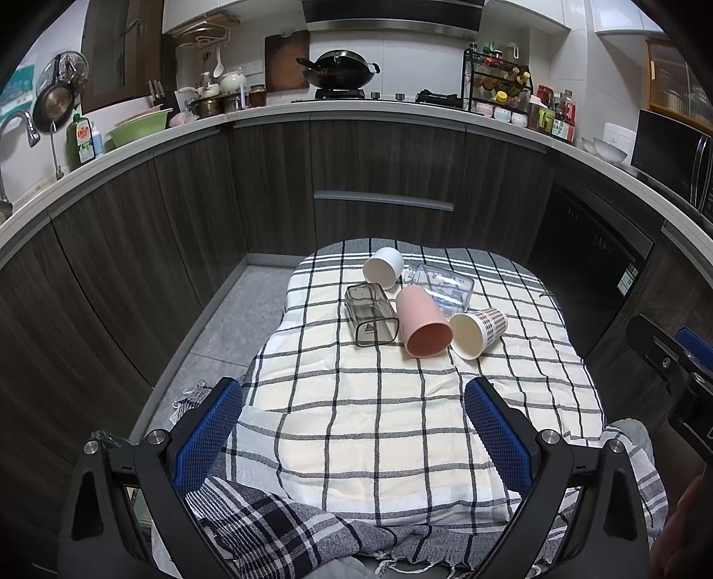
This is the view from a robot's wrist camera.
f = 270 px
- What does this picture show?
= Several cups lie on their sides on a checked cloth in a kitchen with dark wood-look cabinets, with black and blue gripper jaws in the foreground.
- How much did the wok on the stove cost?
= The photo can't tell me that.
- How far away from the viewer does the chequered paper cup at (479, 332) sit? In cm, please. Leave out the unit.
= 36.4
- Distance of the wok at (339, 73) from the lens? In cm, please. Leave out the unit.
= 86.0
- distance from camera to the white cup at (383, 268)? In cm, please. Leave out the unit.
= 49.6
- So how far away from us is the pink cup at (422, 322) in this picture? In cm, please. Leave out the unit.
= 37.0
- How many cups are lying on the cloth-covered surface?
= There are five cups.
